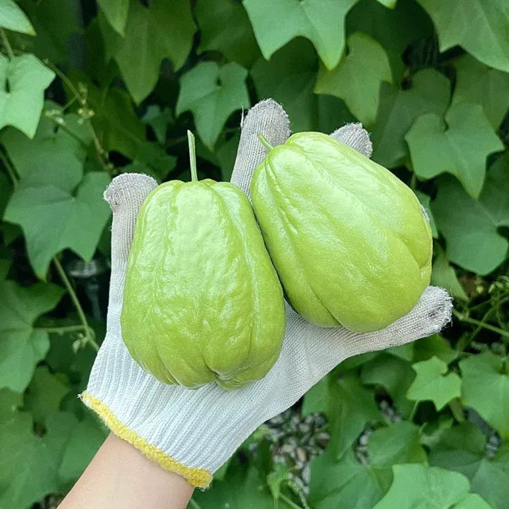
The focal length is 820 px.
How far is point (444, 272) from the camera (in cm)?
55.9
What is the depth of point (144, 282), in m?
0.394
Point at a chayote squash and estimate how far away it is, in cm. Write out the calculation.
Location: (201, 288)
Opposite edges: (192, 158), (213, 381)
Size in the image = sqrt((213 - 192)**2 + (381 - 158)**2) = 224 px
Actual size ~ 10.8 cm
Distance = focal length * actual size / size in the image = 820 * 10.8 / 224 = 39.5 cm
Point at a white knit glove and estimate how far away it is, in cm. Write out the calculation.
Location: (212, 407)
Opposite edges: (141, 449), (370, 142)
Size in the image = sqrt((370 - 141)**2 + (449 - 142)**2) = 383 px
Actual size ~ 21.8 cm
Distance = focal length * actual size / size in the image = 820 * 21.8 / 383 = 46.7 cm
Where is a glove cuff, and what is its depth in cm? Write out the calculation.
Location: (144, 444)
Opposite edges: (79, 397), (207, 486)
Size in the image = sqrt((207 - 79)**2 + (486 - 397)**2) = 156 px
Actual size ~ 8.6 cm
Distance = focal length * actual size / size in the image = 820 * 8.6 / 156 = 45.2 cm
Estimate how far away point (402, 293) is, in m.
0.398
